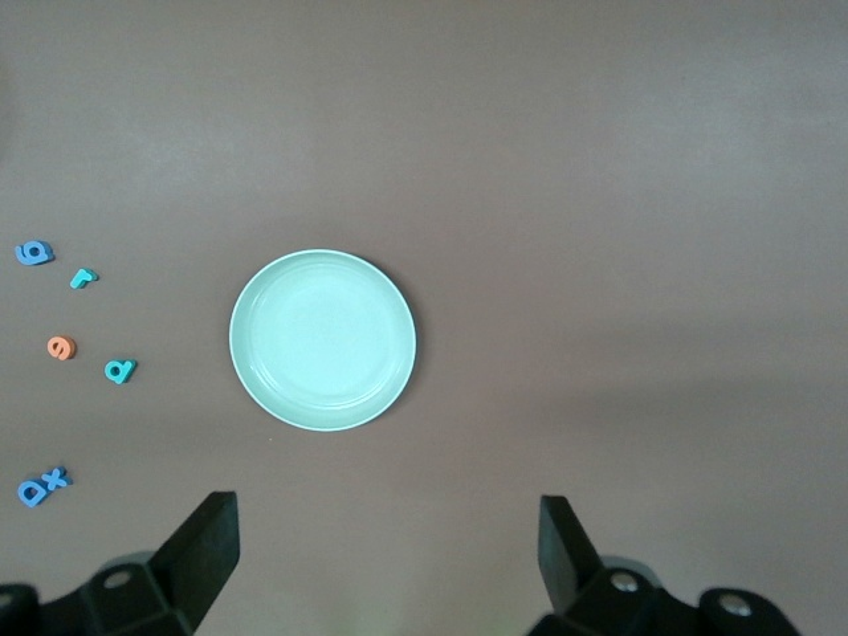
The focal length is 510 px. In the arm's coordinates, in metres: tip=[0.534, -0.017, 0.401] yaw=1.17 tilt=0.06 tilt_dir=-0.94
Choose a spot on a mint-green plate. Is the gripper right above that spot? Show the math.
Mint-green plate: at (322, 327)
Going straight down, the gripper lands at: (425, 312)
Error right in the picture: about -0.113 m
Error up in the picture: about -0.015 m
Picture right, in the arm's axes = (cos(yaw), sin(yaw)) = (cos(1.17), sin(1.17)) = (0.390, 0.921)
Picture up, in the arm's axes = (-sin(yaw), cos(yaw)) = (-0.921, 0.390)
Move = error right * picture right + error up * picture up = -0.113 * (0.390, 0.921) + (-0.015) * (-0.921, 0.390) = (-0.030, -0.110) m
Target = tip + move = (0.534, -0.017) + (-0.030, -0.110) = (0.504, -0.127) m
Length of the move = sqrt((-0.030)^2 + (-0.110)^2) = 0.114 m
Lined up (within 0.02 m)? 0.114 >= 0.02, so no
